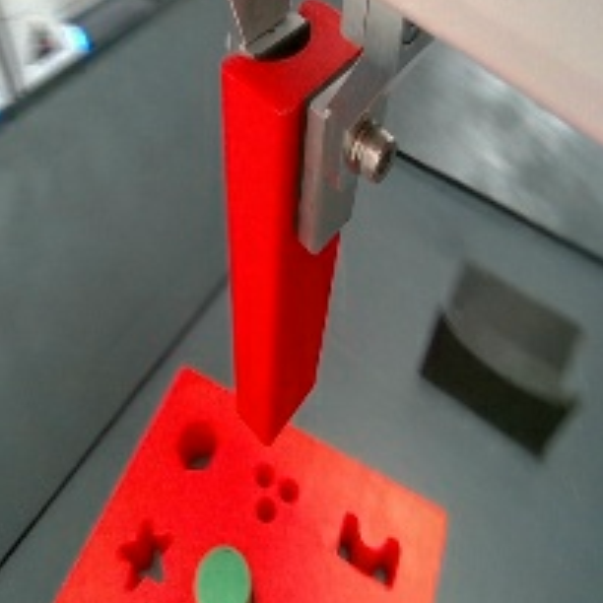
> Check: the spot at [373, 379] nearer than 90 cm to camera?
Yes
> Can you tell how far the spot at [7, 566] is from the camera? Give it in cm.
35.7
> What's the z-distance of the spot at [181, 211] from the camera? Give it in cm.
47.3
